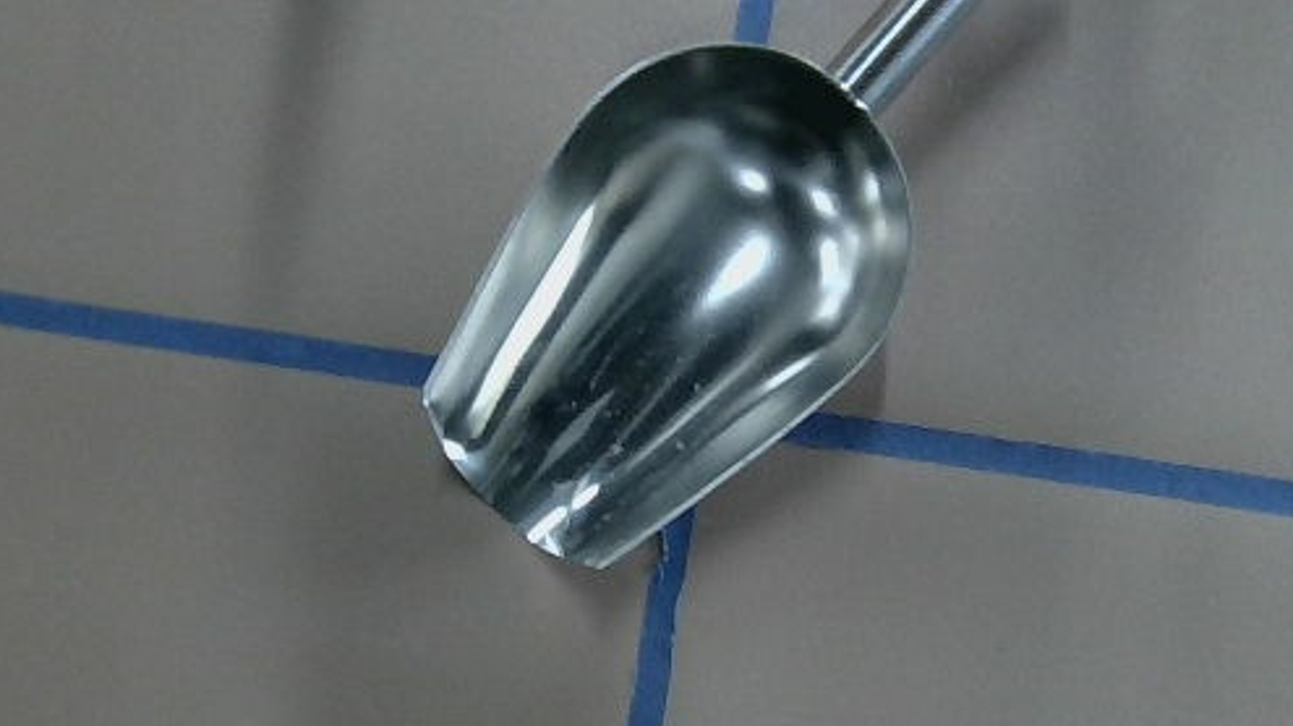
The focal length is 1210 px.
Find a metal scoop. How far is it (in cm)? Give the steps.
Position in the image: (701, 267)
Edge pixels: (695, 50), (905, 260)
Size in the image = √((905 - 695)² + (260 - 50)²) = 297 px
Physical size ≈ 7.6 cm
Distance = focal length × physical size / size in the image = 1210 × 7.6 / 297 = 31.0 cm
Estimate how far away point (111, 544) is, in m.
0.35
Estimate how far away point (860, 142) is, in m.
0.30
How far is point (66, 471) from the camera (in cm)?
35.1
